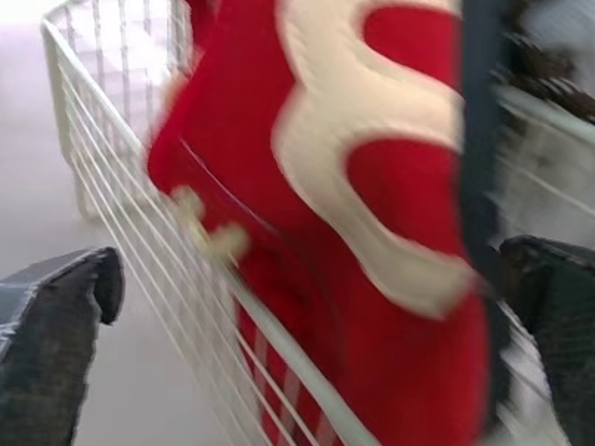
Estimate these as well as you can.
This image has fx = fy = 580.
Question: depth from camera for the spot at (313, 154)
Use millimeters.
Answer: Roughly 110 mm

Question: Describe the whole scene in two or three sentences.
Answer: A bright red item with a curvy cream shape on it sits in a white wire rack, seen close up and rather blurry. Dark gripper fingers show at the left and right edges. A pale, plain surface is visible on the left.

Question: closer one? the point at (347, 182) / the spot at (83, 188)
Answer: The point at (347, 182)

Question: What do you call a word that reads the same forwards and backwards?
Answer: A palindrome

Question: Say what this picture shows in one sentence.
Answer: The picture shows a close, blurry view of a red and cream item in a white wire rack, with dark gripper fingers at both sides.

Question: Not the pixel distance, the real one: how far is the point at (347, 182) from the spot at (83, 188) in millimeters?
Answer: Roughly 247 mm

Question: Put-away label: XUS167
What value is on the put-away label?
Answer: The put-away label reads XUS167.

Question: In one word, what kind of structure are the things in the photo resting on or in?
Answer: Rack

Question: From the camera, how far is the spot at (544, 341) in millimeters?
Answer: Roughly 96 mm

